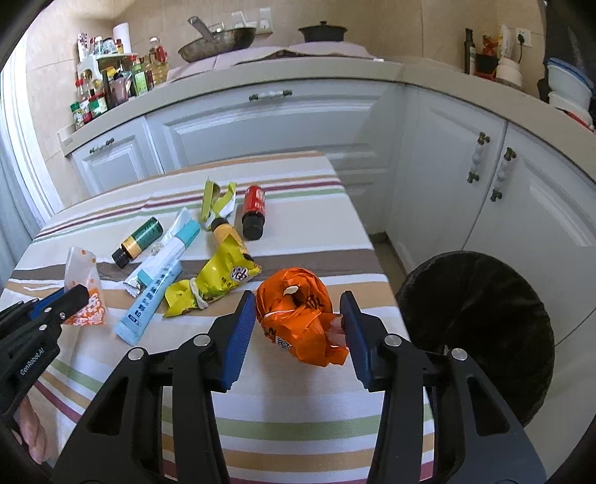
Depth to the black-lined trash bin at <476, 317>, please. Maybe 28.2 centimetres.
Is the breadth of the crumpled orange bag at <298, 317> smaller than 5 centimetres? Yes
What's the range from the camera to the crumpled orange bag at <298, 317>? About 10.1 centimetres.
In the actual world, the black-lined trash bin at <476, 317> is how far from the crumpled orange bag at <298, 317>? Best guess: 36.0 centimetres.
